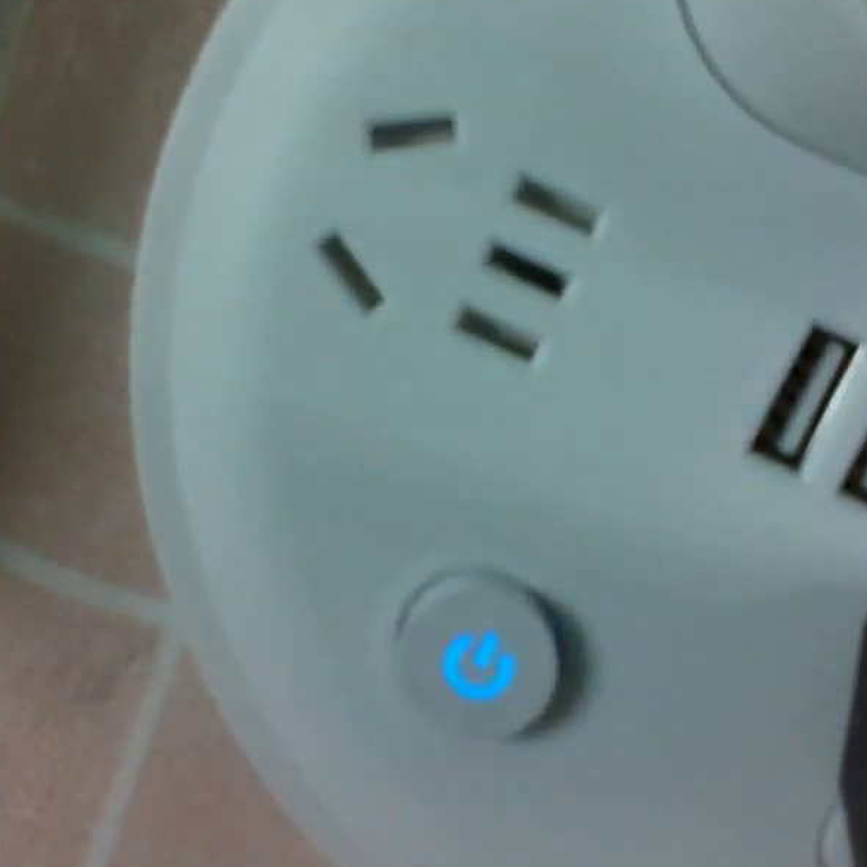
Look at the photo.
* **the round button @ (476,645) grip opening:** 0.6 in
